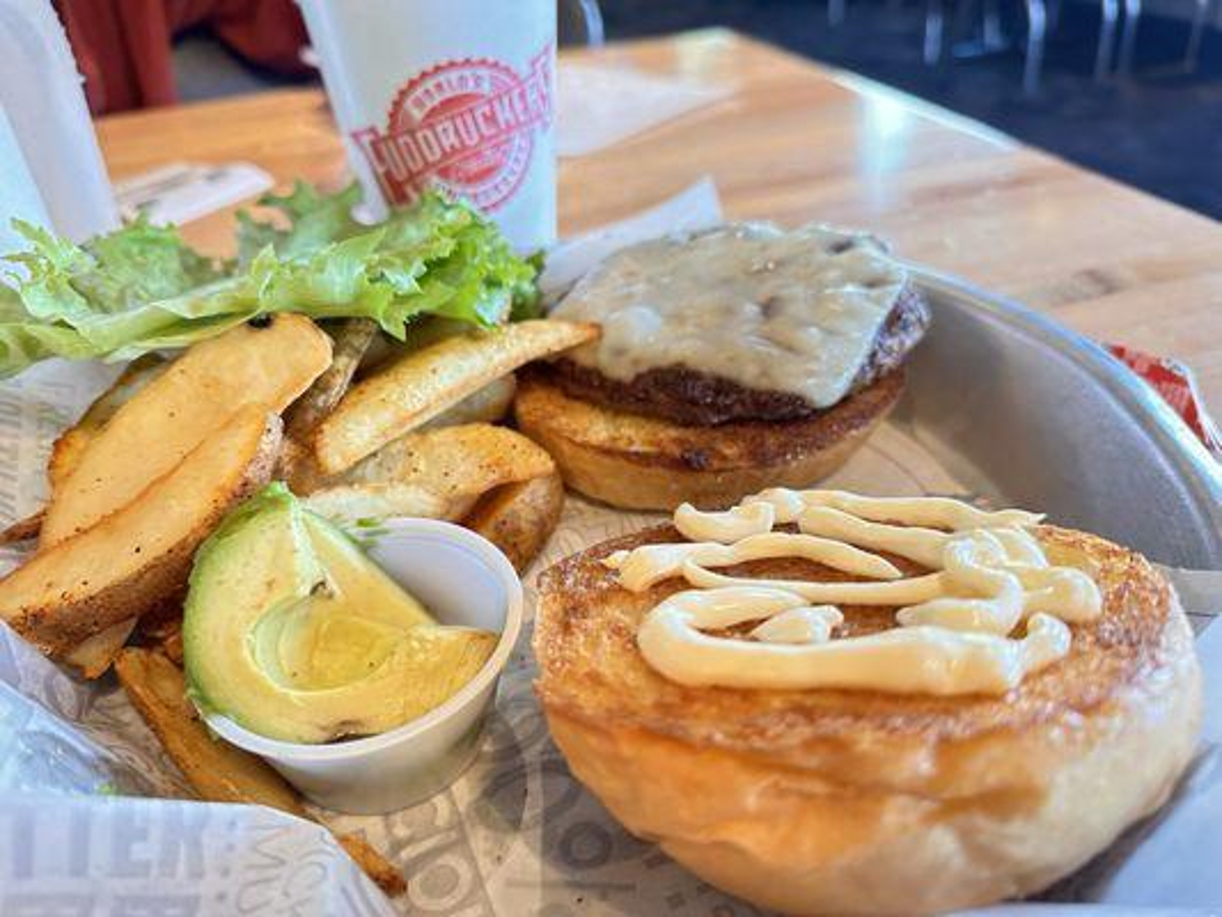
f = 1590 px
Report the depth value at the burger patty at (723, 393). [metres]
Roughly 0.41 metres.
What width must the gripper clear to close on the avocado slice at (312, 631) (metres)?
Just about 0.05 metres.
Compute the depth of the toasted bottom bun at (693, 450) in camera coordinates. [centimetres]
I'd estimate 41 centimetres.
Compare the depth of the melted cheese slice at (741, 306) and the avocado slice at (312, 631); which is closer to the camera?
Closer: the avocado slice
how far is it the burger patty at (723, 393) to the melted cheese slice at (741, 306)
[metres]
They're about 0.03 metres apart.
